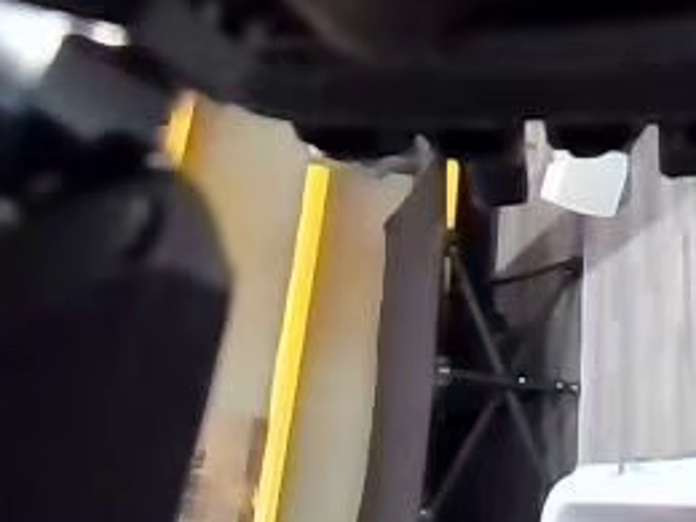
- the point at (x=526, y=38) distance from lens: 6 cm.
- depth reading for the point at (x=579, y=65): 6 cm.
- depth of the point at (x=408, y=87): 7 cm.
- distance from the point at (x=183, y=378) to the point at (x=526, y=38): 4 cm.
